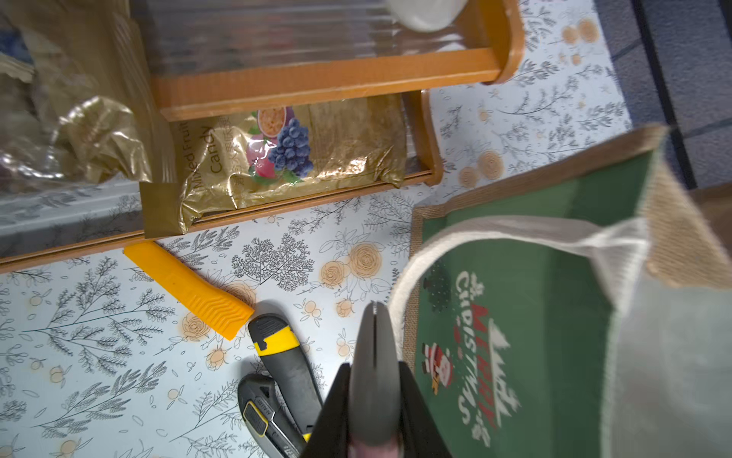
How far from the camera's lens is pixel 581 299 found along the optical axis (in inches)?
4.35

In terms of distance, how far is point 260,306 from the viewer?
28.1cm

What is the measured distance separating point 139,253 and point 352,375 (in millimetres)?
288

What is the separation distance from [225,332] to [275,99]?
22.0cm

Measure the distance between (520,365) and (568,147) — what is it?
385 mm

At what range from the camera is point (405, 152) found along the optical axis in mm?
279

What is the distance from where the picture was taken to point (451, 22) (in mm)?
178

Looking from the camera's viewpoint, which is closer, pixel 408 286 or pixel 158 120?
pixel 158 120

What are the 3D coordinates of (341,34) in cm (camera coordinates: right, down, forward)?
(-1.9, -11.5, 16.3)

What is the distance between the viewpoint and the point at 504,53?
17.5 centimetres

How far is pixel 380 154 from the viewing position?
262 millimetres

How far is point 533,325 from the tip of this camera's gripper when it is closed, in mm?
95

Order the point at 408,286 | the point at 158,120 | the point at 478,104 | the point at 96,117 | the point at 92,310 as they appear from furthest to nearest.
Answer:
the point at 478,104 → the point at 92,310 → the point at 408,286 → the point at 158,120 → the point at 96,117

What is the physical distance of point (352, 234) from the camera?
310 millimetres

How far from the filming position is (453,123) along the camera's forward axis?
0.355m

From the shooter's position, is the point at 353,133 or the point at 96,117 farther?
the point at 353,133

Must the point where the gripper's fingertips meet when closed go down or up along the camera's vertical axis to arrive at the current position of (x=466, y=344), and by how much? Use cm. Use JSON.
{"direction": "down", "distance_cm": 3.8}

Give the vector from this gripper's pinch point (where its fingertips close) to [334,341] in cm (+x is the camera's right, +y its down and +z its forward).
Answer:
(-4.1, 7.2, 19.9)

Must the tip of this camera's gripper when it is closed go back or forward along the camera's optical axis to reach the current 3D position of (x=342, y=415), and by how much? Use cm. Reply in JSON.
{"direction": "back", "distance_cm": 2.7}

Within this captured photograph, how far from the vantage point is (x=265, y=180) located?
25.2 centimetres

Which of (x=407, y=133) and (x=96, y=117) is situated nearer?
(x=96, y=117)

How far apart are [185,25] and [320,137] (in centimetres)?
12.2

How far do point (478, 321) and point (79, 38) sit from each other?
0.257 m

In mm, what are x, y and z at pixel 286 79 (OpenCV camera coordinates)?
(-48, -80, 149)

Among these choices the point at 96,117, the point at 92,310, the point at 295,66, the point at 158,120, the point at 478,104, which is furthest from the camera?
the point at 478,104

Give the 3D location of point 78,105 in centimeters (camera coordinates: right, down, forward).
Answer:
(-11.5, -4.5, 10.2)

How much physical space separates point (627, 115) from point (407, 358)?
517 millimetres
